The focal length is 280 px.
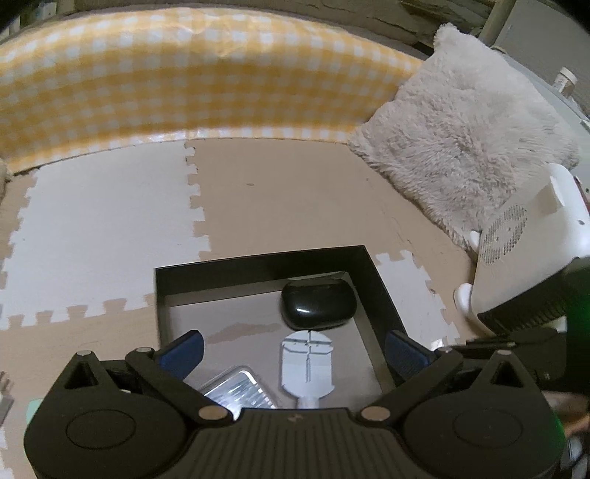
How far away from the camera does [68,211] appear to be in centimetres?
27.4

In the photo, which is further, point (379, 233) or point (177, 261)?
point (379, 233)

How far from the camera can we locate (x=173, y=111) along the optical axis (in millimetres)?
352

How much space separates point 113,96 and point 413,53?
170.1cm

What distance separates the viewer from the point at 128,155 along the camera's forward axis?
356mm

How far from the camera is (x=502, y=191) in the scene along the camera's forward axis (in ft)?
1.14

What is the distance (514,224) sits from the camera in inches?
11.85

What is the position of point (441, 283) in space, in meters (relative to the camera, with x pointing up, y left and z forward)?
(-0.022, -0.222, 0.371)

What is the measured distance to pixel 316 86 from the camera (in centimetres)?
38.4

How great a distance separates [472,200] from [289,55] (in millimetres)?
372

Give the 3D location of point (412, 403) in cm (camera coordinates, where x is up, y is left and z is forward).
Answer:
(-3.6, -3.2, 6.3)

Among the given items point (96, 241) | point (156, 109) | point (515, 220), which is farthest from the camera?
point (156, 109)

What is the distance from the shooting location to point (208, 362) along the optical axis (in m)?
0.23

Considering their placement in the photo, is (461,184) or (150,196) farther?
(461,184)

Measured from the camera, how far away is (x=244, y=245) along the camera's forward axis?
31.8cm

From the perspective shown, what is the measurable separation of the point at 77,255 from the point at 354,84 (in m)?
0.49

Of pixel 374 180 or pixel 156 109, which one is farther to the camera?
pixel 374 180

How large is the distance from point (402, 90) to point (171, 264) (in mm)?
490

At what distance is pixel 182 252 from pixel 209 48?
0.907ft

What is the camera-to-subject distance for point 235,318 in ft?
0.86

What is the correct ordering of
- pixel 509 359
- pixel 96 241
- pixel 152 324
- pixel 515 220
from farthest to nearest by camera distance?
pixel 515 220 > pixel 96 241 > pixel 152 324 > pixel 509 359

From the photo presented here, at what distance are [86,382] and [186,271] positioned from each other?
14.7 centimetres

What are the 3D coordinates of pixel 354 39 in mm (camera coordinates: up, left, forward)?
(382, -102, 330)
